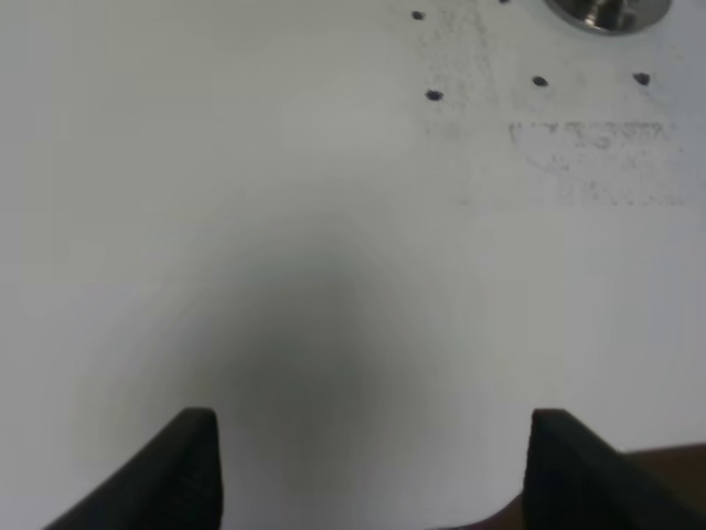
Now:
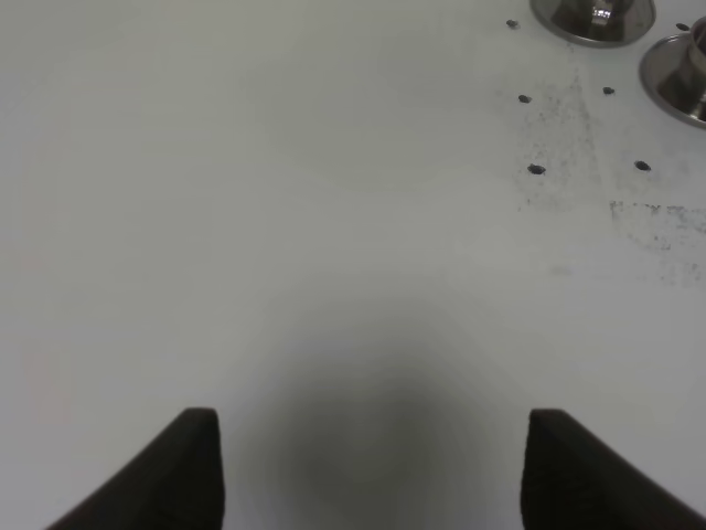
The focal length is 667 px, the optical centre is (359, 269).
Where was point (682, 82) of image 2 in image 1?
out of view
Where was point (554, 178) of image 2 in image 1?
[452, 103]
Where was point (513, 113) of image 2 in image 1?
[408, 31]
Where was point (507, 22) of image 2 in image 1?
out of view
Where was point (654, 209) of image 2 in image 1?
[552, 127]
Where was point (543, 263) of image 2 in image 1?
[446, 197]
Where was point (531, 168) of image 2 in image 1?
[428, 94]
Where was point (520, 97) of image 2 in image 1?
[413, 13]
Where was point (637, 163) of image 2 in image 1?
[534, 79]
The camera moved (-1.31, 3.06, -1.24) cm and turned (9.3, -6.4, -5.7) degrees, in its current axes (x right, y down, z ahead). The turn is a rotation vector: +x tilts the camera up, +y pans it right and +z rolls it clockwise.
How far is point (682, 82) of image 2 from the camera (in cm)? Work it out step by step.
Match in image 1: out of view, so can't triangulate
Estimated depth ~ 45.6 cm
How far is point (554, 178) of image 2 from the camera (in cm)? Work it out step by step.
Match in image 1: (452, 103)
Lens distortion: small
Without the rotation = (452, 103) rotated by (-9.3, 6.4, 5.7) degrees = (537, 226)
Shift in y = 226 - 178 = 48 px
Pixels from centre = 226 - 269 = -43 px
Depth = (focal length * move down - pixels from centre * move ahead) / shift = (667 * 3.06 - (-43) * (-1.24)) / 48 = (2041.02 - 53.32) / 48 = 1987.7 / 48 = 41.4 cm
